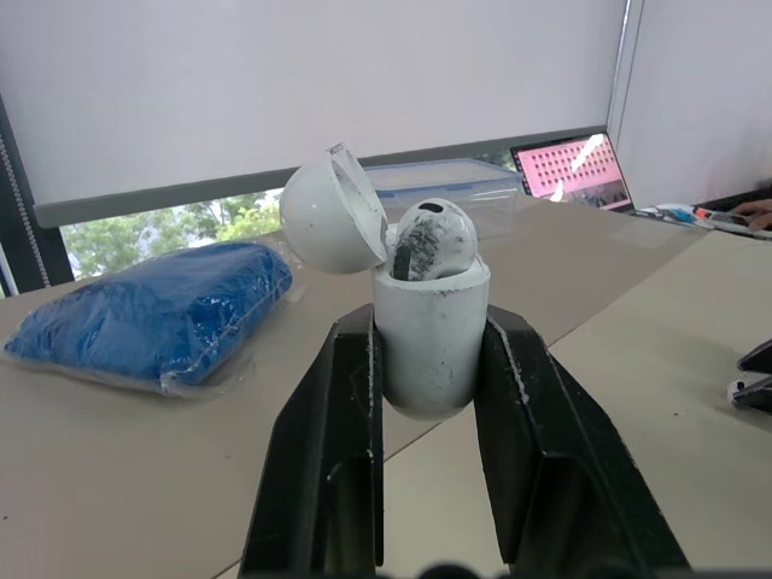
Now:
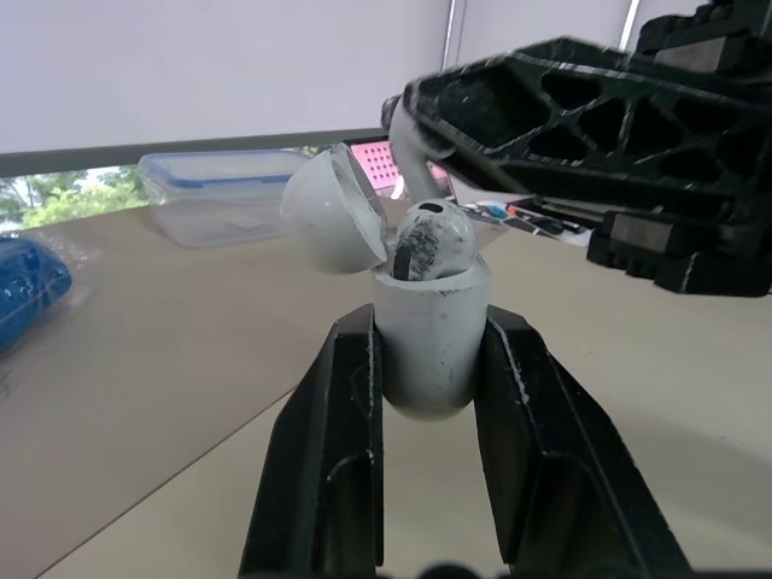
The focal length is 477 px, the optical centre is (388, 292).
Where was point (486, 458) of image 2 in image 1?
on the gripper
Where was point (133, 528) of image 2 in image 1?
hidden
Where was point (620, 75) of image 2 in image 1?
moved
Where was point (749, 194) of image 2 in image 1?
moved
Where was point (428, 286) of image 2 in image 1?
moved
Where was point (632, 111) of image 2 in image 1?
moved
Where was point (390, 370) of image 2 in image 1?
on the gripper
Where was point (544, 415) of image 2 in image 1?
on the gripper
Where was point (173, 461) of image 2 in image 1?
[400, 443]
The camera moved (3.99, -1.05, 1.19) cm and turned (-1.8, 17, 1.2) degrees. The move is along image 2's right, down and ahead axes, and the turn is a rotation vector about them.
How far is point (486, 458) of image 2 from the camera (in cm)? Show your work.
Match in image 1: it moves with the camera, so can't triangulate
Depth by eye ≈ 7.7 cm
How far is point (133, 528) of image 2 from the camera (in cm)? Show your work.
Match in image 1: hidden, so can't triangulate
Depth by eye ≈ 19.6 cm
